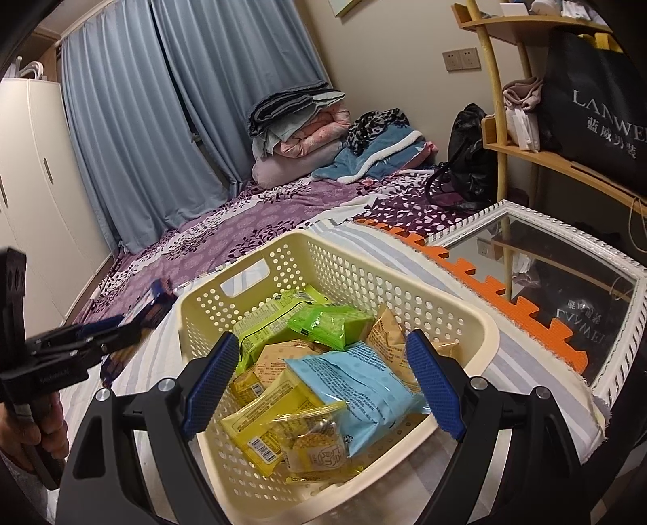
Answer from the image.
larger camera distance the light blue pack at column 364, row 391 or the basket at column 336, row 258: The basket
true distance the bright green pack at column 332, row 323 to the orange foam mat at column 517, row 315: 21.8 centimetres
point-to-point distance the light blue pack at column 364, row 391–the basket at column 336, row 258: 15.2 centimetres
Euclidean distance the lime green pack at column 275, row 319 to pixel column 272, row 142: 115.9 centimetres
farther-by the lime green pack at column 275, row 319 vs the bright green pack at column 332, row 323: 5.8 centimetres
